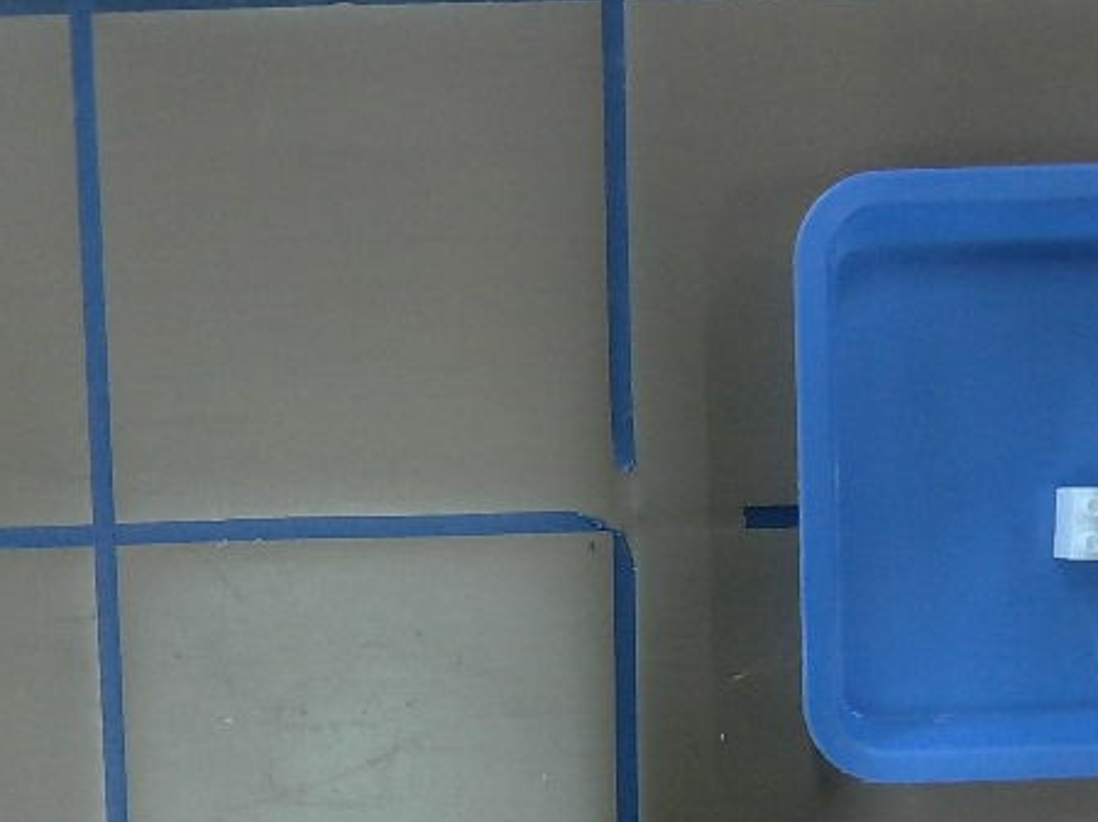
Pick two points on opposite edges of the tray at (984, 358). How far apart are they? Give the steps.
Real span ≈ 26.4 cm
Opposite edges: (1058, 168), (1069, 777)
Span in the image = √((1069 − 1058)² + (777 − 168)²) = 609 px
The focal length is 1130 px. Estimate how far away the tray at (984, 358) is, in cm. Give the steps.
Distance from the camera = focal length × real span ÷ span in the image = 1130 × 26.4 ÷ 609 = 49.0 cm
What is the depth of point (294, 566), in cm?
52.8
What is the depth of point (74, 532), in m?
0.527
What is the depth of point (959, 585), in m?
0.527
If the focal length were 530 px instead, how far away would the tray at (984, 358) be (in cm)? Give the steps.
Distance from the camera = focal length × real span ÷ span in the image = 530 × 26.4 ÷ 609 = 23.0 cm
